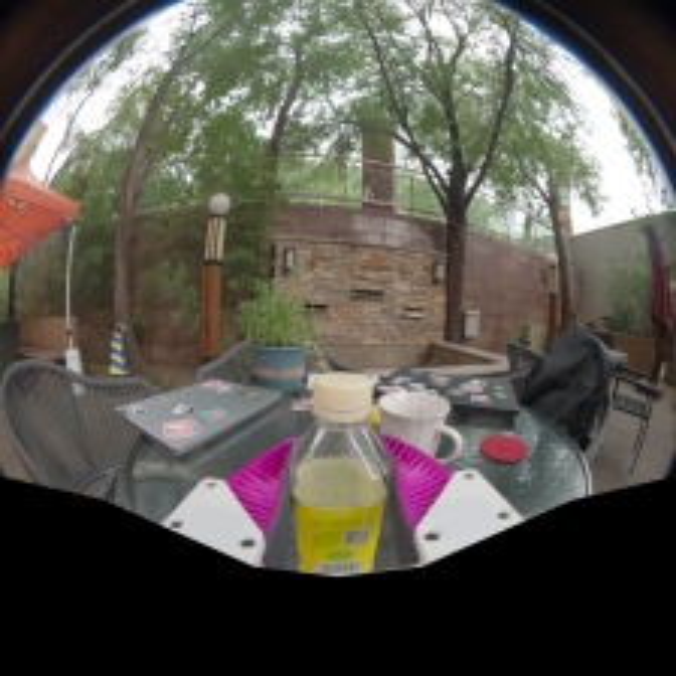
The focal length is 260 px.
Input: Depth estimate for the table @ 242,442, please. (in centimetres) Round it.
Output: 40 centimetres
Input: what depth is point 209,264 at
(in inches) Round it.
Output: 92 inches
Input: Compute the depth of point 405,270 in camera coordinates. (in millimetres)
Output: 3695 millimetres
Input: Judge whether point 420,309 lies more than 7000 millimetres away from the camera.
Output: no
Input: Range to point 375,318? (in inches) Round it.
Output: 146 inches
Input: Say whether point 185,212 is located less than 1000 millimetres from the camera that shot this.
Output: no
